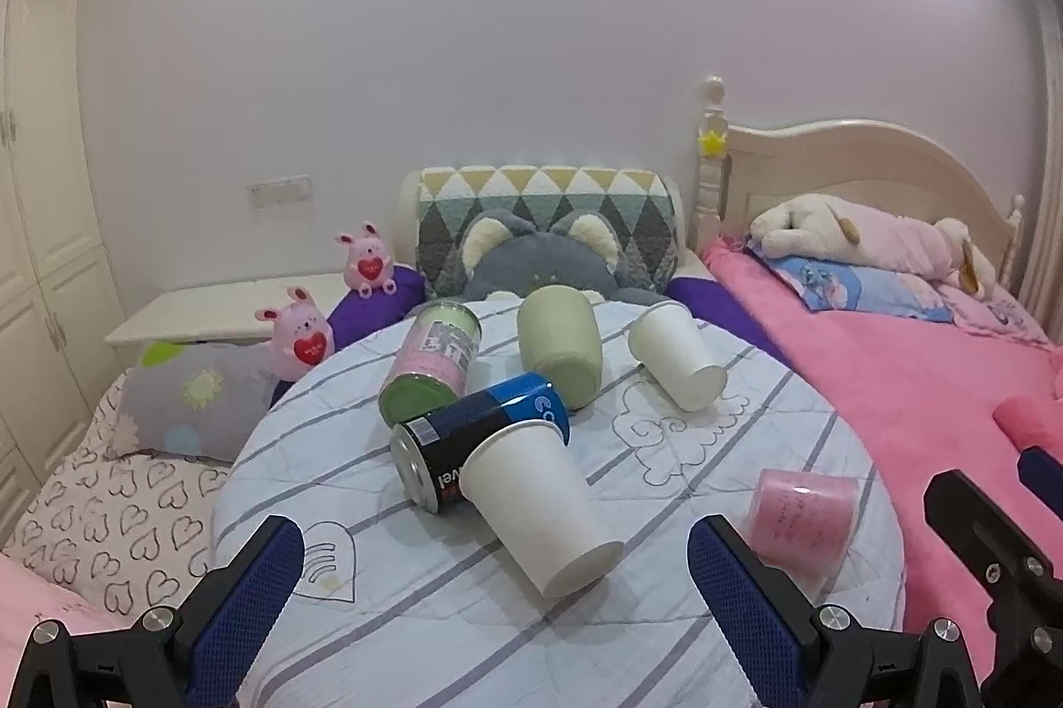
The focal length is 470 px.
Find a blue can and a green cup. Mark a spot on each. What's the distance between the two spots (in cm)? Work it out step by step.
Blue can: pixel (477, 434), depth ~ 29.1 cm
Green cup: pixel (562, 346), depth ~ 37.8 cm
Offset across the image ~ 9.1 cm
Depth offset = 37.8 - 29.1 = 8.7 cm
Total distance = sqrt(offset across the image**2 + depth offset**2) = sqrt(9.1**2 + 8.7**2) = 12.6 cm
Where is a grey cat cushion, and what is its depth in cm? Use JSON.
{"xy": [541, 259], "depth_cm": 99.2}
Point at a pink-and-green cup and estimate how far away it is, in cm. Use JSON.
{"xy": [432, 361], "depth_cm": 35.1}
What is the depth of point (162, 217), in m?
1.31
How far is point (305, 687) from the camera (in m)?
0.20
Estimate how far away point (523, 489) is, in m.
0.25
